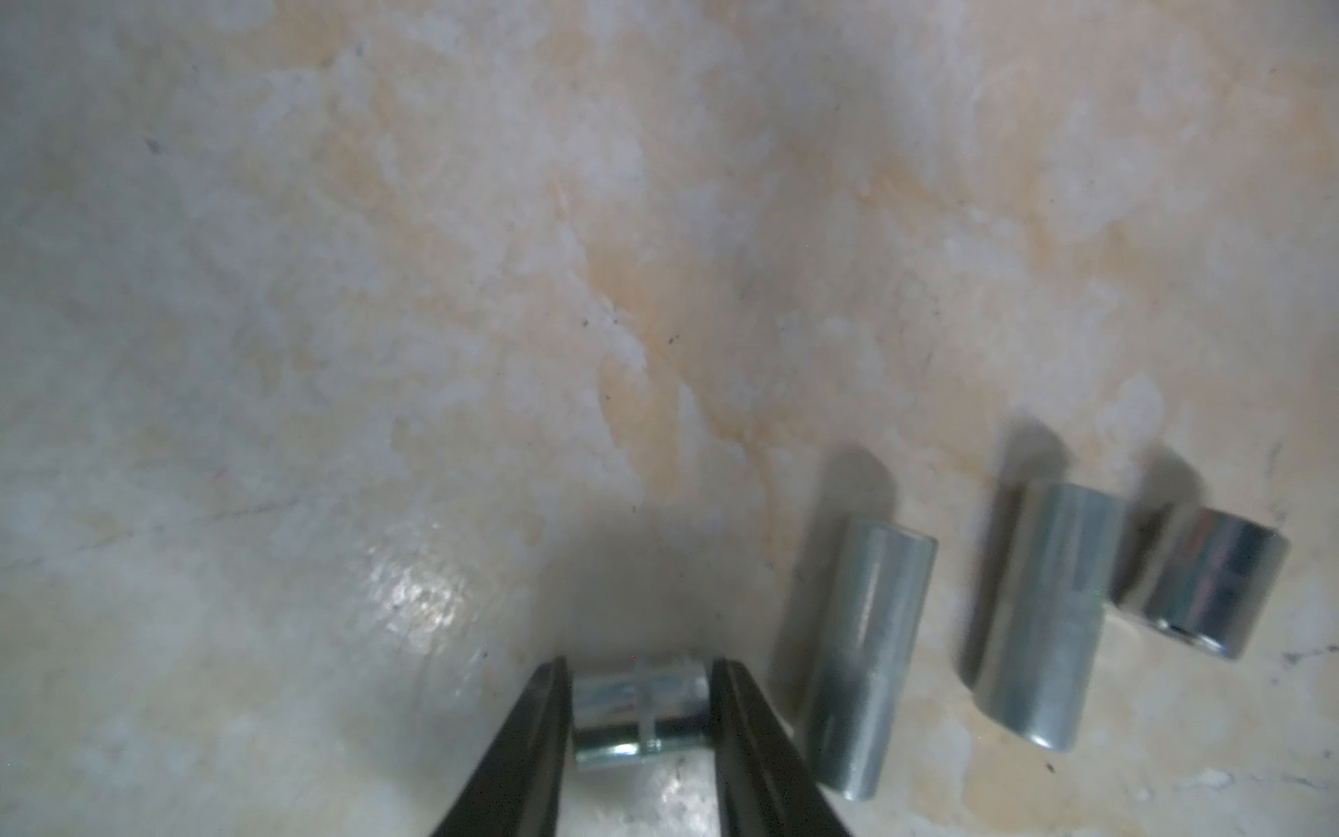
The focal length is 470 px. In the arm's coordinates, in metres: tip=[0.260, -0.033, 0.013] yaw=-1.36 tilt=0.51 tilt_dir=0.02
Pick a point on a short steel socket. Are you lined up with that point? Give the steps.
Short steel socket: pixel (637, 717)
Where the gripper would land: (653, 684)
Gap right in the image: about -0.004 m
Gap up in the image: about -0.002 m
Image right, in the arm's axes = (cos(yaw), sin(yaw)) = (cos(-1.36), sin(-1.36)) = (0.209, -0.978)
Image up, in the arm's axes = (-sin(yaw), cos(yaw)) = (0.978, 0.209)
Move = gap right * image right + gap up * image up = -0.004 * (0.209, -0.978) + (-0.002) * (0.978, 0.209) = (-0.003, 0.003) m
New position = tip + move = (0.260, -0.033) + (-0.003, 0.003) = (0.257, -0.030) m
Distance to move = sqrt((-0.003)^2 + 0.003^2) = 0.004 m
Lined up (within 0.02 m)? 0.004 < 0.02, so yes
